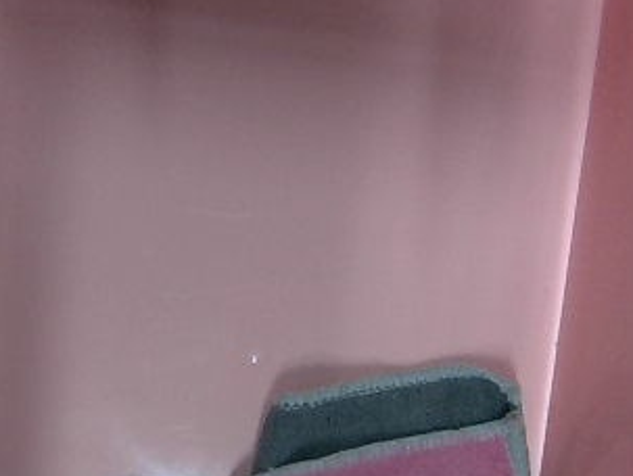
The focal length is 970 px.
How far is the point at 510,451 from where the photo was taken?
355mm

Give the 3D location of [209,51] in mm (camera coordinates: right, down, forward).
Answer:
(-38, -67, 347)

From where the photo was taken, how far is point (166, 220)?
34.7 cm

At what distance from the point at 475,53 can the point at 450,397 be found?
12.7 centimetres

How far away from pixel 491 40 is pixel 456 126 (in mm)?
34

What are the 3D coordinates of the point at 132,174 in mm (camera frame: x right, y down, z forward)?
(-66, -23, 345)

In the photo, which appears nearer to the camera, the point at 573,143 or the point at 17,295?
the point at 17,295

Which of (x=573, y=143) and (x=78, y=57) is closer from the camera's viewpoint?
(x=78, y=57)

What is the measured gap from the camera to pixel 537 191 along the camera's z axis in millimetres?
364

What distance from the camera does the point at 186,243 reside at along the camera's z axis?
348 millimetres

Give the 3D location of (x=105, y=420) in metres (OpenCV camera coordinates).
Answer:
(-0.077, 0.066, 0.346)

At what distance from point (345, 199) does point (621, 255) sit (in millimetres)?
97

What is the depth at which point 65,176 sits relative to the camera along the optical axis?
342mm

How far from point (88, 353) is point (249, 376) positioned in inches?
2.32

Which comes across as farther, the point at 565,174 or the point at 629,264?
the point at 565,174

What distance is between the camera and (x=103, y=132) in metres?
0.343

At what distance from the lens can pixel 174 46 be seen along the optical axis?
1.133ft

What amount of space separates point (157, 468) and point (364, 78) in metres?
0.161

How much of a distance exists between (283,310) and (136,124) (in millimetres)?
86

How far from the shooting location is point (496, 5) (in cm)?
35.9

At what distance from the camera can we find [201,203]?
13.71 inches
